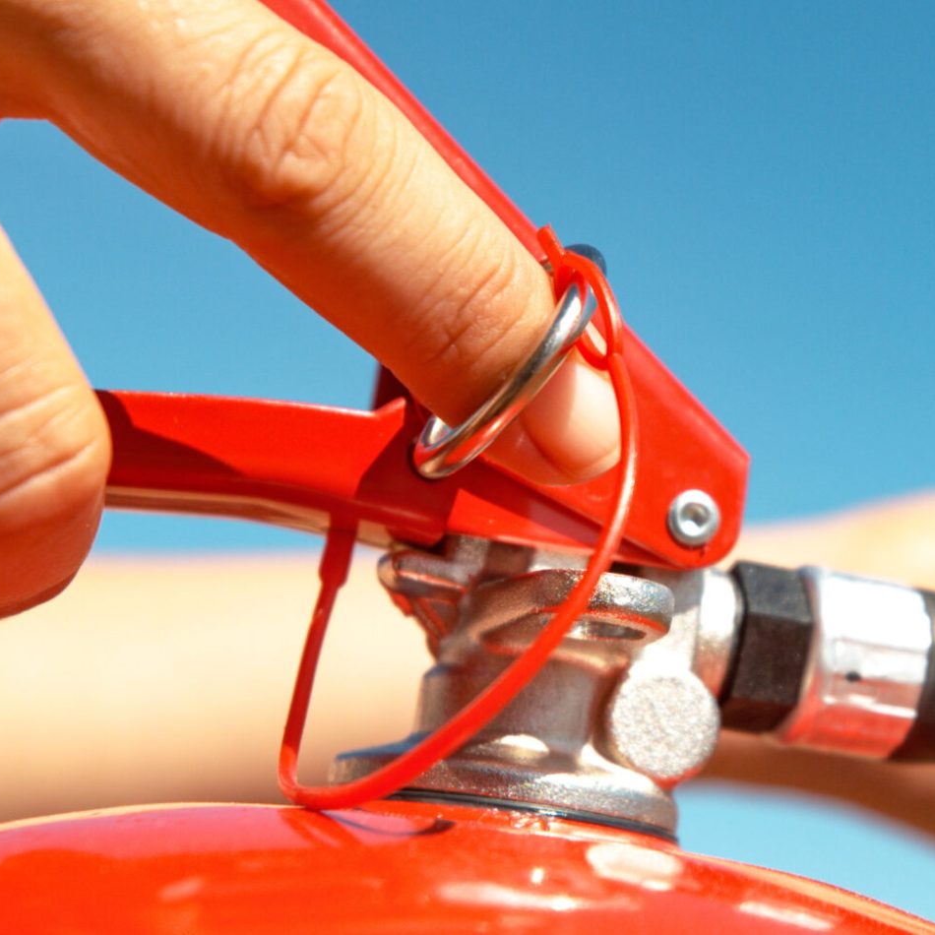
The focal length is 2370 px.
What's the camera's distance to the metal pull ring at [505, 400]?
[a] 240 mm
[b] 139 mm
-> [a] 240 mm
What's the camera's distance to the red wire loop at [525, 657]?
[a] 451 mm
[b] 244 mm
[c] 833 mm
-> [b] 244 mm
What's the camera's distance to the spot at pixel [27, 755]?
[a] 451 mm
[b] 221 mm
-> [a] 451 mm
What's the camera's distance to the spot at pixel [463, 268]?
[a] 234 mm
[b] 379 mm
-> [a] 234 mm
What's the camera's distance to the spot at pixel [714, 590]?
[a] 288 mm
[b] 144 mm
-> [a] 288 mm
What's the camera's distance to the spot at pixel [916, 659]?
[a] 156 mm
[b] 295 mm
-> [b] 295 mm
